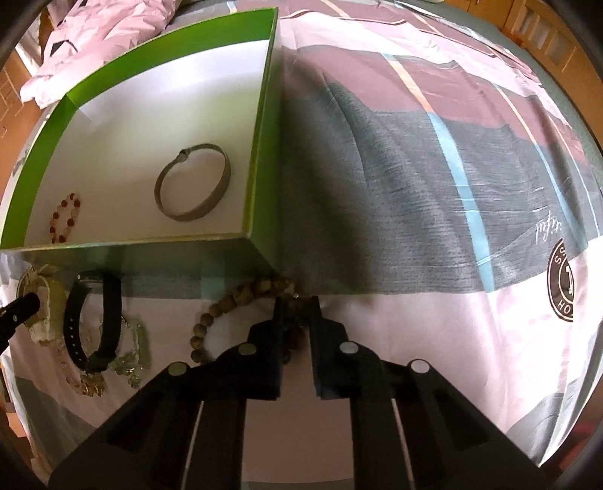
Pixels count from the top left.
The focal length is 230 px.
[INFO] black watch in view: yes
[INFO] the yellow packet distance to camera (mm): no yellow packet in this image
